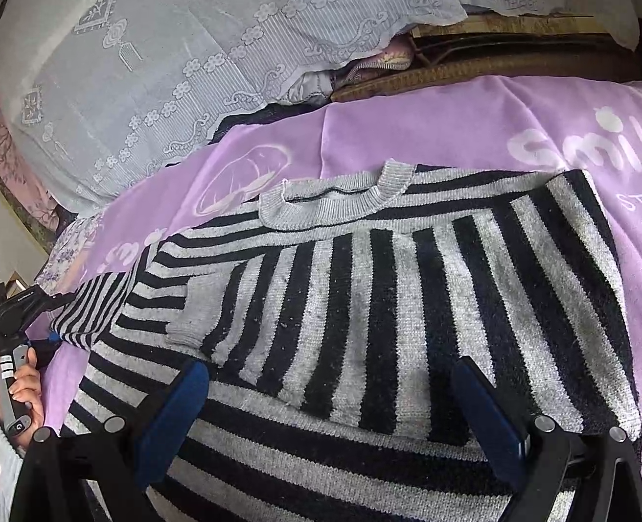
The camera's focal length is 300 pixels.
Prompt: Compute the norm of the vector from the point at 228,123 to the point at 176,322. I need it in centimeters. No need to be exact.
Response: 56 cm

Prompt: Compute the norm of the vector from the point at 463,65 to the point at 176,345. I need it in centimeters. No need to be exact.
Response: 59 cm

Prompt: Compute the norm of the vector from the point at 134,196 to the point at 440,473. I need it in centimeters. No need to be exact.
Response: 72 cm

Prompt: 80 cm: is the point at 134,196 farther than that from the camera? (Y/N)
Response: N

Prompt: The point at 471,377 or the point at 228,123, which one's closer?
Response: The point at 471,377

